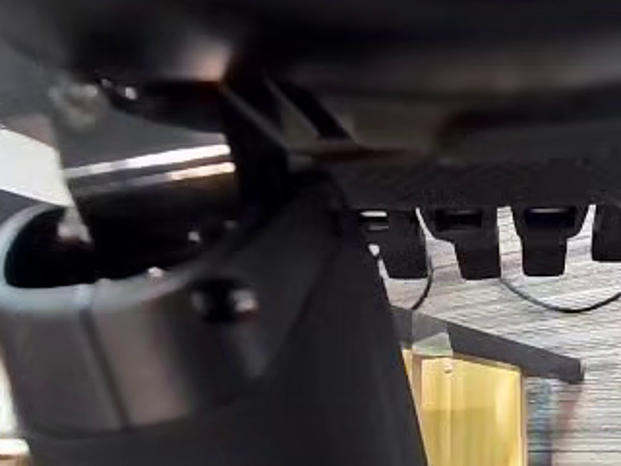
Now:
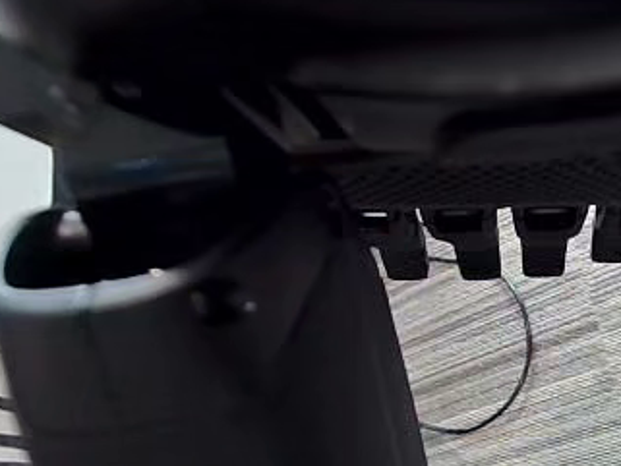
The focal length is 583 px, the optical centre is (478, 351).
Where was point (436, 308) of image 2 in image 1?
hidden
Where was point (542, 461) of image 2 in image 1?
out of view
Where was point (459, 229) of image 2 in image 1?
on the gripper
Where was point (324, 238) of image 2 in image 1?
on the gripper
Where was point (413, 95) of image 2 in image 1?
on the gripper
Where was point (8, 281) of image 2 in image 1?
on the gripper
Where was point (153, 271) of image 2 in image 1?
on the gripper
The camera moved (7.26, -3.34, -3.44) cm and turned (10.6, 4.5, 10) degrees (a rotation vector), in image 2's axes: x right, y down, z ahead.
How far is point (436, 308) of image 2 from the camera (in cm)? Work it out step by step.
Same point in image 1: hidden, so can't triangulate
Estimated depth ≈ 77.4 cm
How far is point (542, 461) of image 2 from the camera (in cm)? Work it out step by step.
Same point in image 1: out of view, so can't triangulate
Estimated depth ≈ 66.0 cm
